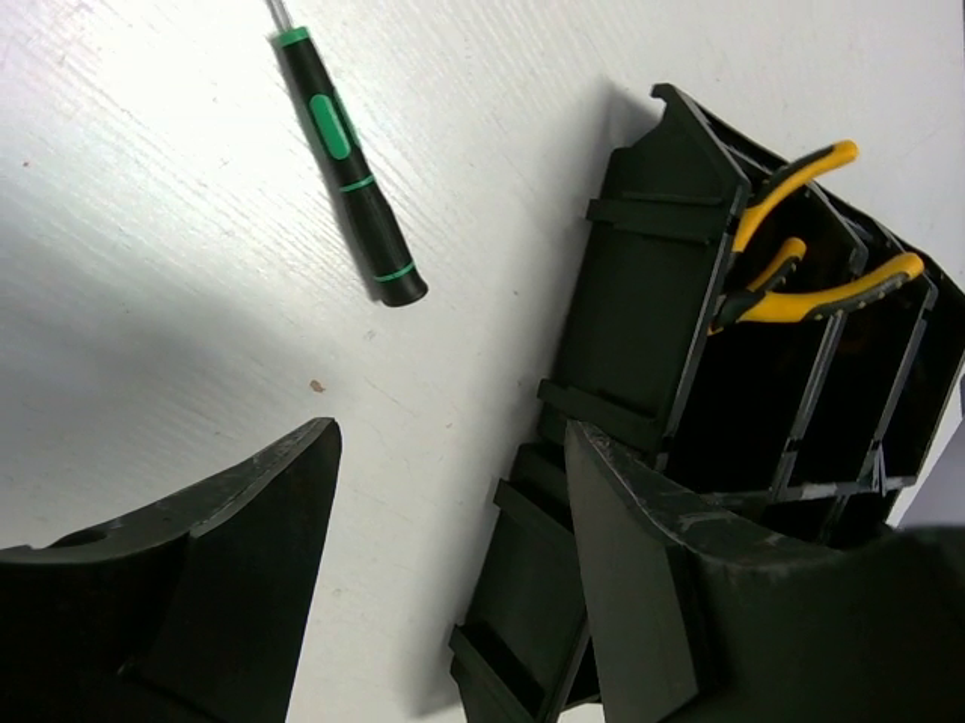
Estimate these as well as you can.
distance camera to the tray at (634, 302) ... 26 centimetres
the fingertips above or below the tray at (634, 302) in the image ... below
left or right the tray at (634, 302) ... right
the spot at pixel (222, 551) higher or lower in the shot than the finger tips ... lower
